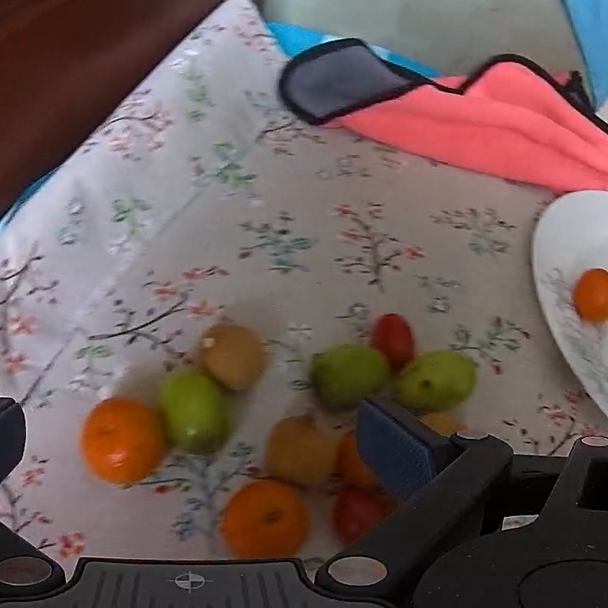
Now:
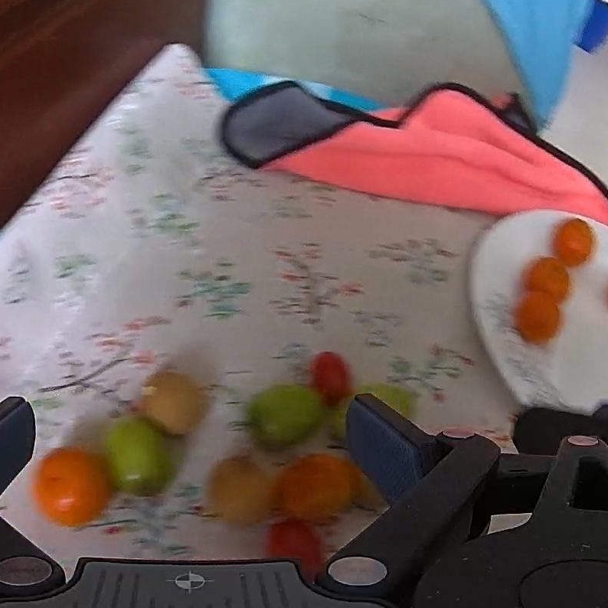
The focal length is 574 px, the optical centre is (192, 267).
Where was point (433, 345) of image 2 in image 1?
[493, 316]
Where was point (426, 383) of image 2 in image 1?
[485, 353]
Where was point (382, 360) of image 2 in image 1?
[444, 326]
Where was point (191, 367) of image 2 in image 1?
[251, 321]
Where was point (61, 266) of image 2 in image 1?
[118, 209]
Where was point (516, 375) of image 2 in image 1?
[574, 352]
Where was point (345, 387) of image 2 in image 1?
[409, 351]
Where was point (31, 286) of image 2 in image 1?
[86, 228]
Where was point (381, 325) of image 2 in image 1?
[443, 292]
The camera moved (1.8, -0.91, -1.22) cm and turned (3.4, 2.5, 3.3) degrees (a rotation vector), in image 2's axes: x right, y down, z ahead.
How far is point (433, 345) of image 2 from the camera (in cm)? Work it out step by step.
In image 1: (493, 316)
Lens distortion: too large to triangulate
Depth by eye ≈ 29.1 cm
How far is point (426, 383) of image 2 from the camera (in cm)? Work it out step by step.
In image 1: (485, 353)
Lens distortion: too large to triangulate
Depth by eye ≈ 27.4 cm
